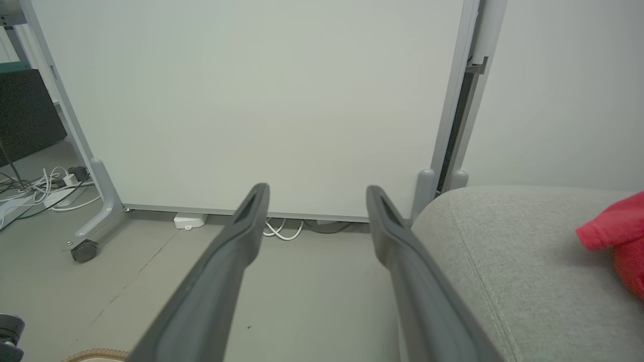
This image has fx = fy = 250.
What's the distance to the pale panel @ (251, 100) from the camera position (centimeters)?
58.8 cm.
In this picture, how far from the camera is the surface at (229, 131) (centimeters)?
63.4 cm.
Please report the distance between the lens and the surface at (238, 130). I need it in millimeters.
630 mm.
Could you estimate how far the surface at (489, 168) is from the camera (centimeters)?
60.7 cm.
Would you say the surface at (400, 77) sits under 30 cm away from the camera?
No.
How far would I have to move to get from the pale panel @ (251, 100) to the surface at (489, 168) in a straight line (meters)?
0.609 m.
